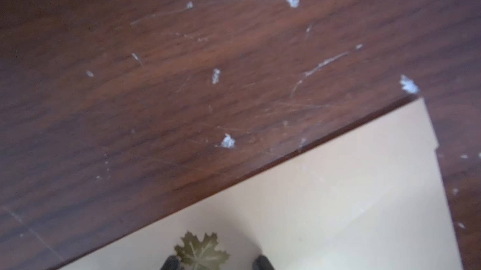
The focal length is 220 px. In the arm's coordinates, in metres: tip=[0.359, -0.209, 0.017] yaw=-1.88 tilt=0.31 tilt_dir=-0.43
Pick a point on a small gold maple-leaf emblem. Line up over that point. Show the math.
Small gold maple-leaf emblem: at (201, 259)
Going straight down, the gripper lands at: (213, 249)
Error right in the image ≈ -0.005 m
Error up in the image ≈ -0.002 m
Image right, in the arm's axes = (cos(yaw), sin(yaw)) = (cos(-1.88), sin(-1.88)) = (-0.304, -0.953)
Image up, in the arm's axes = (-sin(yaw), cos(yaw)) = (0.953, -0.304)
Move = error right × image right + error up × image up = -0.005 × (-0.304, -0.953) + (-0.002) × (0.953, -0.304) = (0.000, 0.005) m
Target = tip + move = (0.359, -0.209) + (0.000, 0.005) = (0.359, -0.204) m
Distance to move = √(0.000² + 0.005²) = 0.005 m
Already lined up (within 0.02 m)? 0.005 < 0.02, so yes
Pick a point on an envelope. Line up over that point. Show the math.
Envelope: at (345, 214)
Going straight down, the gripper lands at: (213, 249)
Error right in the image ≈ 0.056 m
Error up in the image ≈ 0.017 m
Image right, in the arm's axes = (cos(yaw), sin(yaw)) = (cos(-1.88), sin(-1.88)) = (-0.304, -0.953)
Image up, in the arm's axes = (-sin(yaw), cos(yaw)) = (0.953, -0.304)
Move = error right × image right + error up × image up = 0.056 × (-0.304, -0.953) + 0.017 × (0.953, -0.304) = (-0.001, -0.059) m
Target = tip + move = (0.359, -0.209) + (-0.001, -0.059) = (0.358, -0.268) m
Distance to move = √((-0.001)² + (-0.059)²) = 0.059 m
Already lined up (within 0.02 m)? 0.059 ≥ 0.02, so no
